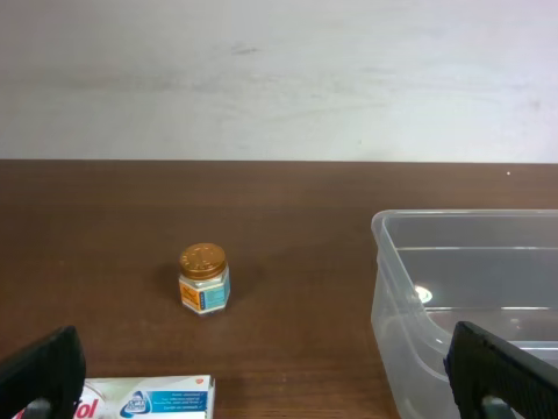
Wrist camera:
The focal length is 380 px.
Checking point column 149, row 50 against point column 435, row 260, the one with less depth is point column 435, row 260.
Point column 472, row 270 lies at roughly 31.7 cm from the camera.
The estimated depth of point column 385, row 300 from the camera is 28.2 cm.
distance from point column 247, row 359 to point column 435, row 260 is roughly 17.2 cm
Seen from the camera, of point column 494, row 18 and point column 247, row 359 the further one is point column 494, row 18.
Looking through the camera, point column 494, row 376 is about 7.7 cm away.
